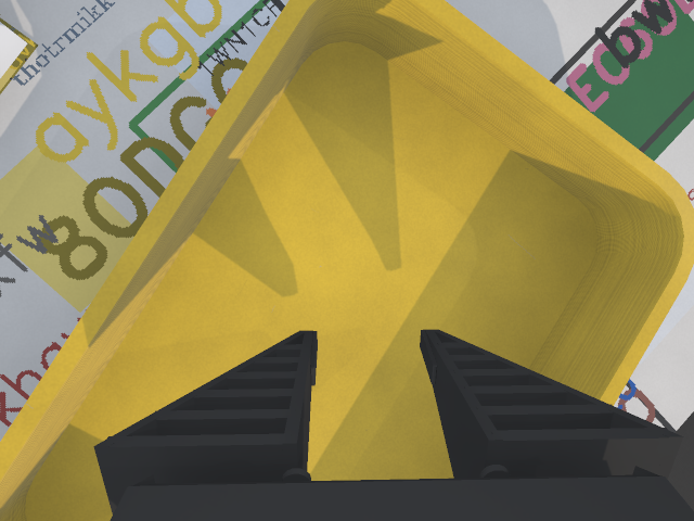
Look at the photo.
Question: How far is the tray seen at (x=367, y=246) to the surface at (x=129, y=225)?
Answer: Approx. 8 cm

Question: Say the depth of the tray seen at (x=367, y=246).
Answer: Approx. 15 cm

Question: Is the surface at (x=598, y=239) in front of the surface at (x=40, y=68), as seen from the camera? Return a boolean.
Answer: False

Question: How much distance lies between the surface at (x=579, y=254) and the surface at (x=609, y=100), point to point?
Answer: Approx. 6 cm

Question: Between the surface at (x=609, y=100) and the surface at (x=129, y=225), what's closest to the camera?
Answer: The surface at (x=129, y=225)

